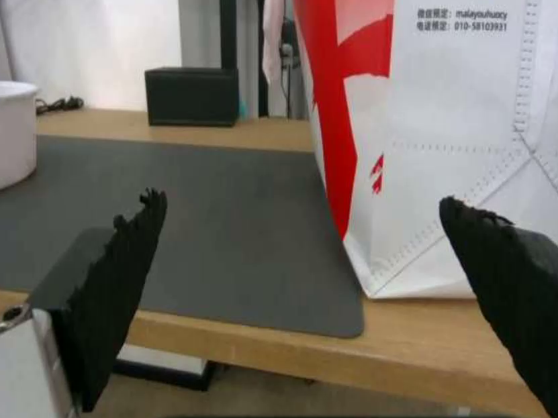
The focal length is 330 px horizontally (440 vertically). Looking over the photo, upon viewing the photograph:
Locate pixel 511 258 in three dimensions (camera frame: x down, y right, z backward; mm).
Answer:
(10, 62, -89)

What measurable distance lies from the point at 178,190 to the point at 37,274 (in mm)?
179

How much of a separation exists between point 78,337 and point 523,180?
0.27 m

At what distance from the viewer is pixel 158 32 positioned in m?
0.86

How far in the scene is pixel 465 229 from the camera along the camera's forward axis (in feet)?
0.35

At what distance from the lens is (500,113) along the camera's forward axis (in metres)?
0.22

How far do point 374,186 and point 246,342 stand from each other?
0.12 m

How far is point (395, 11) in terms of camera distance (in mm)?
212

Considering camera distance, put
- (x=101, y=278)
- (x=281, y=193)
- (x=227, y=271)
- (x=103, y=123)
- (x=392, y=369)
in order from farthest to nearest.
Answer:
(x=103, y=123) > (x=281, y=193) > (x=227, y=271) > (x=392, y=369) > (x=101, y=278)

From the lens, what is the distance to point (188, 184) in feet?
1.46

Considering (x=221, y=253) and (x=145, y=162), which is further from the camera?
(x=145, y=162)

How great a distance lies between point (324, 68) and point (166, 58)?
755 mm

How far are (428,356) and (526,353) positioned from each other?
12.7 centimetres

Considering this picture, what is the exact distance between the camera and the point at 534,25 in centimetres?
20.6

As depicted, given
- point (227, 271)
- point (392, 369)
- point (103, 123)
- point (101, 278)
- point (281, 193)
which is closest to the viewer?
point (101, 278)

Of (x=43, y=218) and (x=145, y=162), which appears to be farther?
(x=145, y=162)

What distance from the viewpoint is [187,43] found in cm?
89.6

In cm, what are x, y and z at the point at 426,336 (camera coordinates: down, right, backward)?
(6.3, 9.7, -21.8)

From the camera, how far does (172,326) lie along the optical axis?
232 mm

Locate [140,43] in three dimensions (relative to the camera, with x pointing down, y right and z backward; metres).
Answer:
(-0.339, -0.378, -0.879)

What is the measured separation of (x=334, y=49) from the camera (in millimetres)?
234

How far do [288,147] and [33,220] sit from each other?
0.40 meters

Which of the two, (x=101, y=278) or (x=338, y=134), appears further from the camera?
(x=338, y=134)
